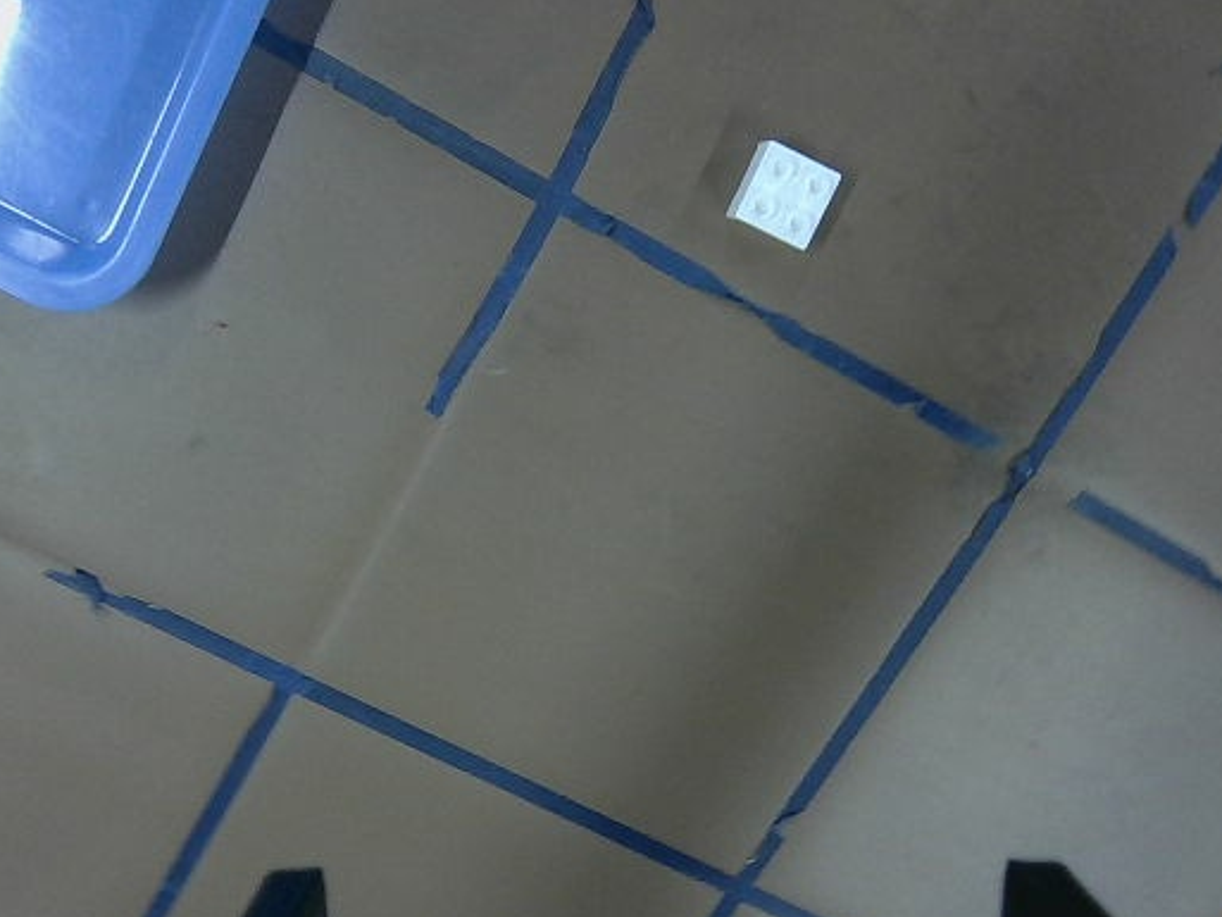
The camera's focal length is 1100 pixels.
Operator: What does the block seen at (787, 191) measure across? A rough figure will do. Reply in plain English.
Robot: 3 cm, roughly.
